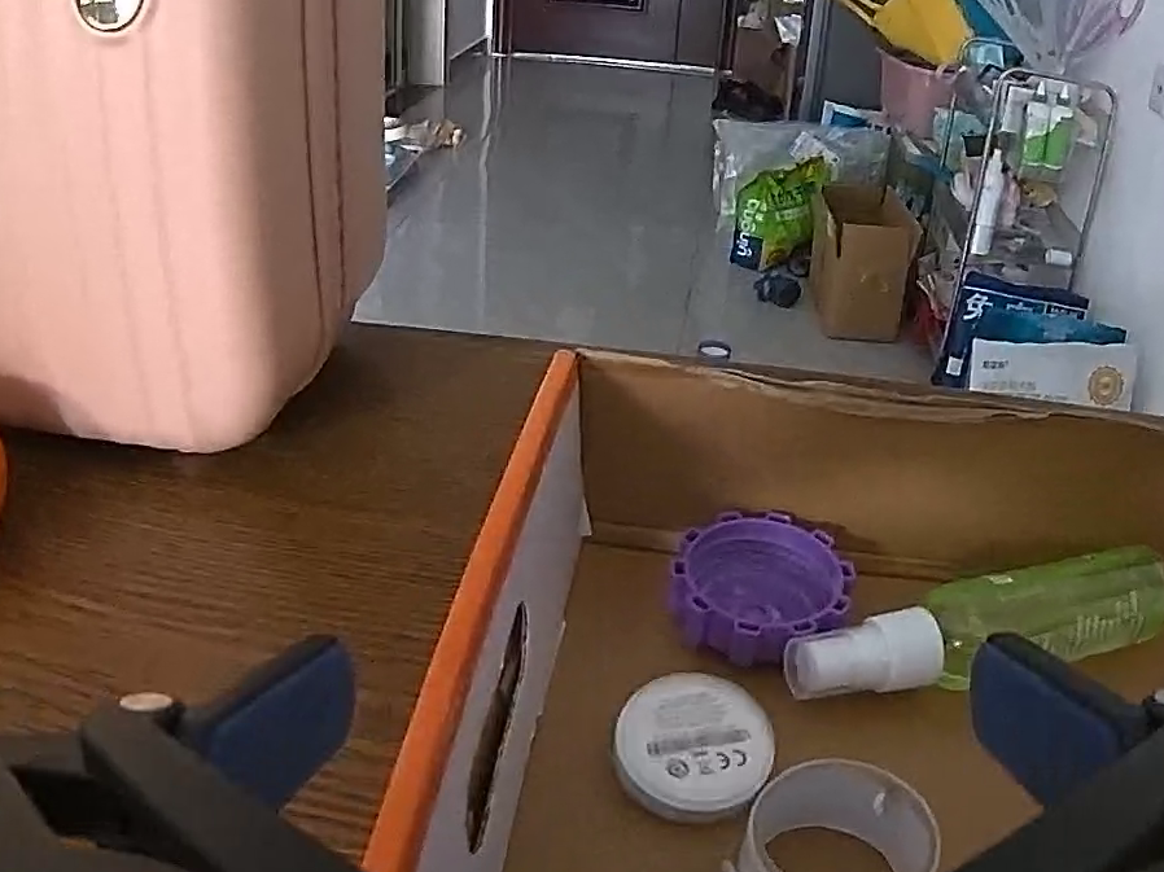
Query: On screen, must the cardboard box at <996, 450> move down or up to reach the white round disc?
Result: Down.
Query: Determine if the white round disc sits right or left of the cardboard box at <996, 450> in the picture.
Result: Left.
Query: Is the white round disc narrower than a width of 0.9 in?
Result: No.
